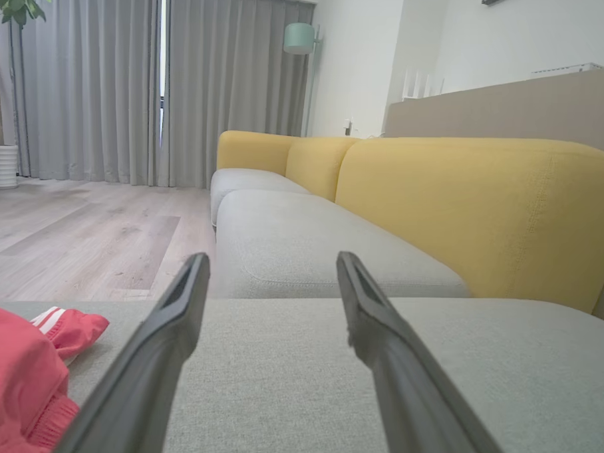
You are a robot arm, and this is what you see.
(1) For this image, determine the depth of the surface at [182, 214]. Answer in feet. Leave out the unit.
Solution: 7.7
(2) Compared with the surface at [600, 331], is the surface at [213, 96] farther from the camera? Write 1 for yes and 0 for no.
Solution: 1
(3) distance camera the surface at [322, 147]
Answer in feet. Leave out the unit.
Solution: 6.5
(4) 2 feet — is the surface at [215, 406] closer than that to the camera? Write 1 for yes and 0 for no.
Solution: 1
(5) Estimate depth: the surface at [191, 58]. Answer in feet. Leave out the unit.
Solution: 10.6
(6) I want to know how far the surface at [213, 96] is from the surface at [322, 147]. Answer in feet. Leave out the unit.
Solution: 6.4
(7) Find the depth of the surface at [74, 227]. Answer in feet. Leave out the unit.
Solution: 5.8
